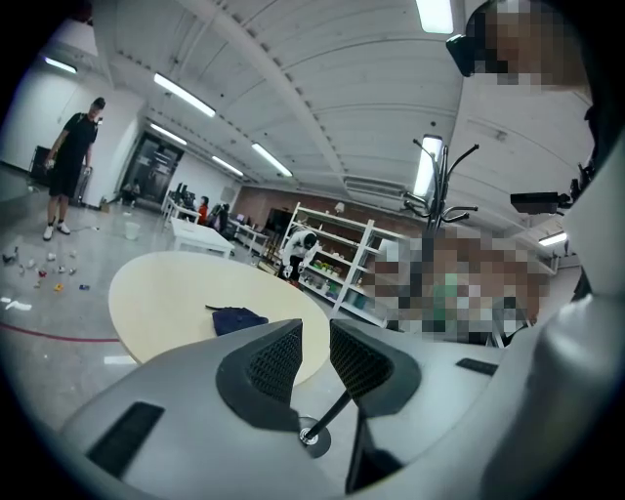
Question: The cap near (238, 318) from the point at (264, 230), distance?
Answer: 4.64 m

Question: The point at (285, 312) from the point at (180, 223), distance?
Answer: 1.61 m

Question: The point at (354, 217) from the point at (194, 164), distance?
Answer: 6.06 m

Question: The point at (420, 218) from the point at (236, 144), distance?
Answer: 4.94 m

